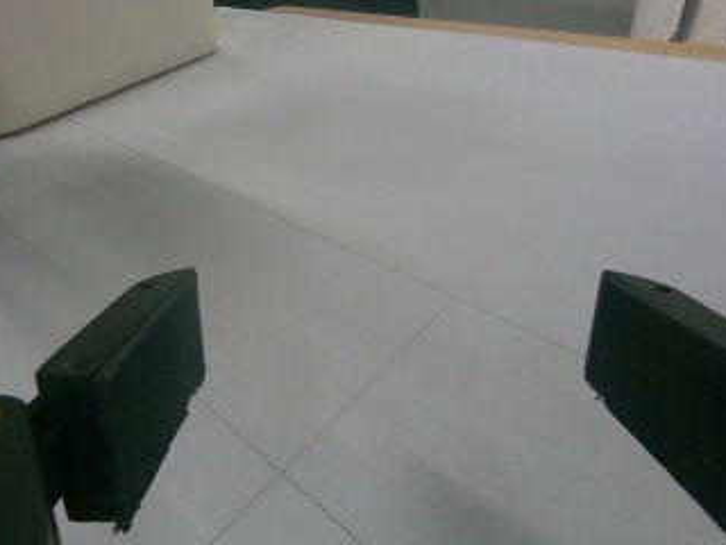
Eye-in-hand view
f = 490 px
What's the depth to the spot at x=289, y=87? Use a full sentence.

The distance from the camera to the spot at x=289, y=87 comes out to 389 mm.

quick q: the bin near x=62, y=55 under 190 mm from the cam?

No.

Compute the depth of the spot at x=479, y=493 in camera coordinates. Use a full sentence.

The spot at x=479, y=493 has a depth from the camera of 136 mm.

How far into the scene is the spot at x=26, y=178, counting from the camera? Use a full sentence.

The distance from the camera to the spot at x=26, y=178 is 313 mm.

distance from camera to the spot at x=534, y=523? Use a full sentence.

From where the picture was taken, the spot at x=534, y=523 is about 129 mm away.

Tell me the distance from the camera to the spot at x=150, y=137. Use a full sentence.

Relative to the camera, the spot at x=150, y=137 sits at a depth of 343 mm.

